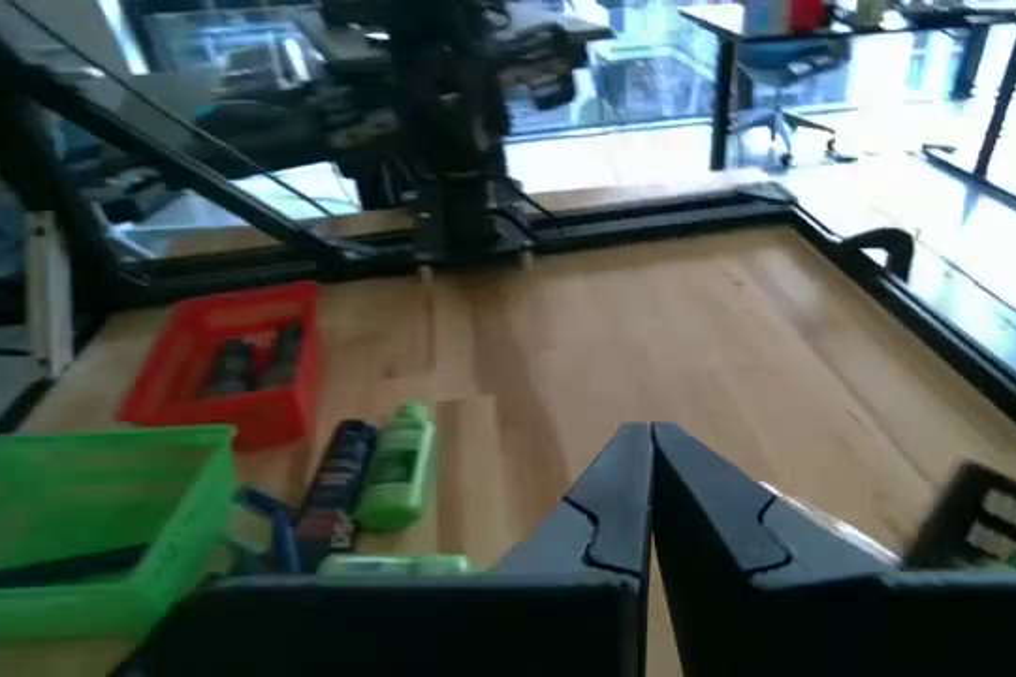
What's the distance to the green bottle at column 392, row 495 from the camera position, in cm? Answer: About 36.7 cm.
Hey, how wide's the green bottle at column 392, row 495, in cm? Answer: The green bottle at column 392, row 495: about 3.7 cm.
